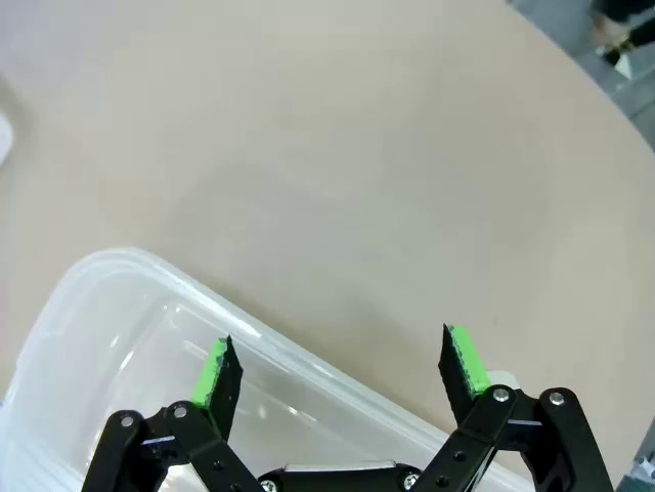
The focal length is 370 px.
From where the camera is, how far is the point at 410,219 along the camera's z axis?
0.259 metres

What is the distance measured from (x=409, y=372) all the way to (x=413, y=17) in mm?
297

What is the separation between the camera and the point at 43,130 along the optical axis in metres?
0.230

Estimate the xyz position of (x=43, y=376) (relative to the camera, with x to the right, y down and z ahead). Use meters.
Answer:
(-0.217, 0.094, 0.213)

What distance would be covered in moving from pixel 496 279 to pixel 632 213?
204mm

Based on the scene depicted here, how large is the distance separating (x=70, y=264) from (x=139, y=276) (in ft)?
0.196

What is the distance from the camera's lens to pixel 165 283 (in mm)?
234

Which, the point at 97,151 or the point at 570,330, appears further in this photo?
the point at 570,330

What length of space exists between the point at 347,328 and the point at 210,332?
92mm

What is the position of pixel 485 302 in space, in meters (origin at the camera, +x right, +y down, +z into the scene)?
(0.118, 0.037, 0.261)

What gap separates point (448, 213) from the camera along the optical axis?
264mm

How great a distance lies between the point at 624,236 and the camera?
0.952 feet

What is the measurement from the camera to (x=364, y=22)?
0.274m

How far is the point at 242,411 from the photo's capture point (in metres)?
0.232

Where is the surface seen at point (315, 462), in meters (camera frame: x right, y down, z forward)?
(-0.009, 0.147, 0.234)

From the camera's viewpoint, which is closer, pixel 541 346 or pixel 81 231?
pixel 81 231

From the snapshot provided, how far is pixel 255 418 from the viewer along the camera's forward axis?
23.3 cm

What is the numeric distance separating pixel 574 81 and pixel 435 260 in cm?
26.8

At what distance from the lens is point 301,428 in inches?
9.28

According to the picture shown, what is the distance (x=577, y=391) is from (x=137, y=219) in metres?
0.388
